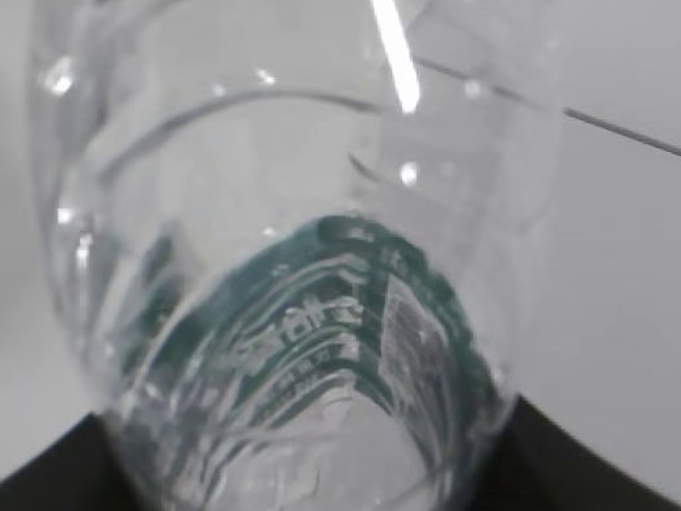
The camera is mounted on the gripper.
- the surface at <675, 3> z distance from camera: 41.9 cm
- camera range to the surface at <553, 388>: 34.9 cm
- the surface at <135, 493> camera range: 8.4 cm
- camera range to the surface at <15, 360>: 30.6 cm
